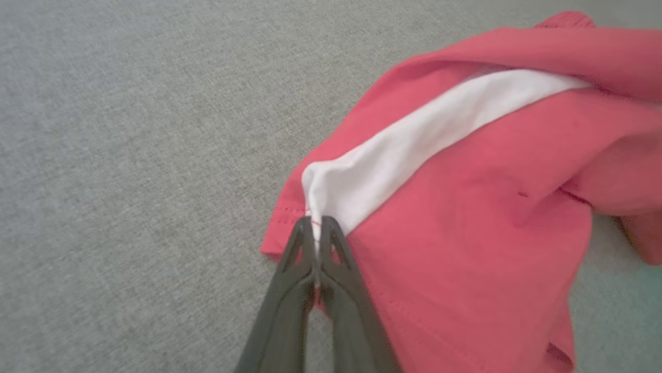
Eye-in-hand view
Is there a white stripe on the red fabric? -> Yes, there is.
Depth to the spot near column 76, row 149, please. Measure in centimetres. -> about 11.6 cm
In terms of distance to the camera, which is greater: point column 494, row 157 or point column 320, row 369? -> point column 494, row 157
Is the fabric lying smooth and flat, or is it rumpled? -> It is rumpled, with loose folds and creases.
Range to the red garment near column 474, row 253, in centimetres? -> about 11.2 cm
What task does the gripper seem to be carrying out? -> It seems to be grasping a piece of fabric, perhaps to move or fold it.
